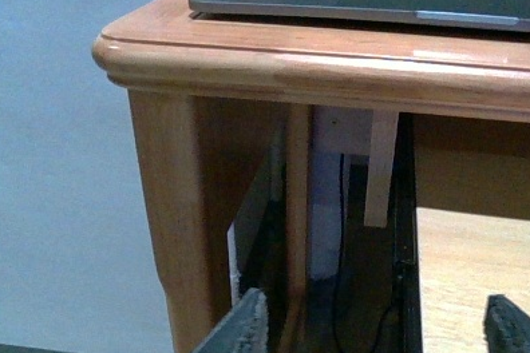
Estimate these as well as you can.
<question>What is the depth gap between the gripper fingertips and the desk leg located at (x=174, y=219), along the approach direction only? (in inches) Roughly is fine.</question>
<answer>8</answer>
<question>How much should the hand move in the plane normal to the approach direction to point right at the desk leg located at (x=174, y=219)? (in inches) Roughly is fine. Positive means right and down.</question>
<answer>(-4, 4)</answer>
